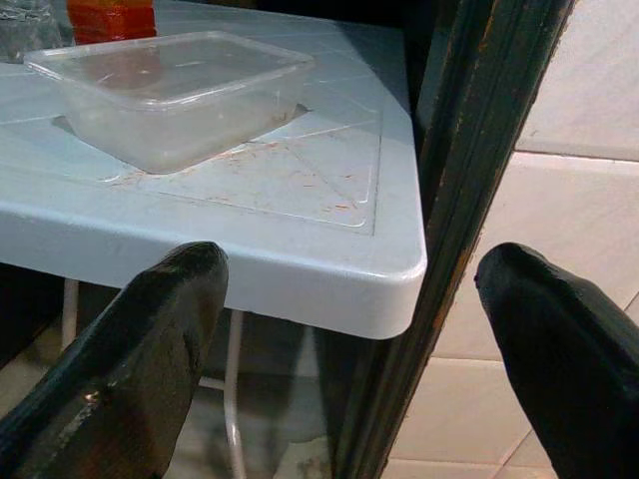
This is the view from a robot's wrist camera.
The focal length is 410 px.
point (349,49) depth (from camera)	581mm.
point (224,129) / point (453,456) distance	604mm.
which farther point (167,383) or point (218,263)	Point (218,263).
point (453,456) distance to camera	616mm.
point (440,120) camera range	316mm.
